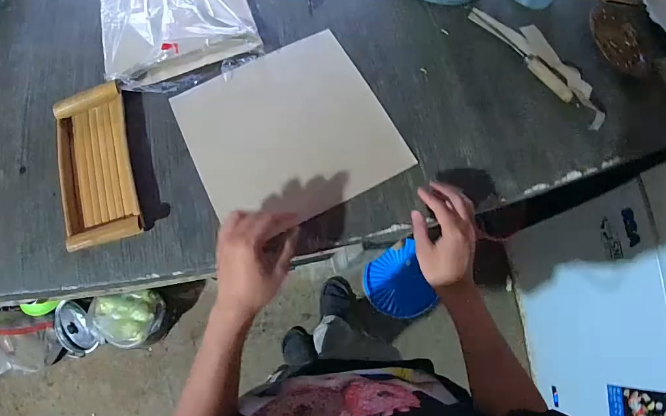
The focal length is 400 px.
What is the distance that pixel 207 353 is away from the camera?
42.1 centimetres

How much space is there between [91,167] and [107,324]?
0.755 metres

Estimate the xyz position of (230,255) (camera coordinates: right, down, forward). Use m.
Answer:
(-0.115, 0.055, 0.442)

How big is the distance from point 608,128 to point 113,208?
0.879 metres

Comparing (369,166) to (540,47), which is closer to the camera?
(369,166)

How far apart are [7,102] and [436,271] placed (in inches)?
31.00

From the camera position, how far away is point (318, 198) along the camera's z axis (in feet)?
1.802

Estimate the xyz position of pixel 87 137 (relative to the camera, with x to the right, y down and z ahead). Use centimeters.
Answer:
(-38.8, -10.2, 54.4)

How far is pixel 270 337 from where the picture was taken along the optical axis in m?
1.433

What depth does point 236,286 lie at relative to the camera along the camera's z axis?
43.1 cm

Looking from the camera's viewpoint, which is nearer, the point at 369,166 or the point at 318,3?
the point at 369,166

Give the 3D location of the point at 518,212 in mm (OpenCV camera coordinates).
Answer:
(588, 28, 1183)

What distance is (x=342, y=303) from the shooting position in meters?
1.380

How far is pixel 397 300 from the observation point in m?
1.213

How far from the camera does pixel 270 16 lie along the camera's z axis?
0.612 metres

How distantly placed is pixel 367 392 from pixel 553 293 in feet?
3.766

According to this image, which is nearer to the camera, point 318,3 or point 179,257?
point 179,257

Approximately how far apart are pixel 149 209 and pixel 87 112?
0.680 feet

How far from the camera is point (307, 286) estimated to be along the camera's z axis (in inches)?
57.57

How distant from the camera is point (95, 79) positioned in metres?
0.568

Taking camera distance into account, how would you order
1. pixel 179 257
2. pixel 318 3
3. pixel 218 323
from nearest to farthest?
1. pixel 218 323
2. pixel 179 257
3. pixel 318 3

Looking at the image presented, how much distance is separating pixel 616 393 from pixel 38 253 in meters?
1.473

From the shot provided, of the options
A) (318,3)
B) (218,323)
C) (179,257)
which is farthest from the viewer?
(318,3)
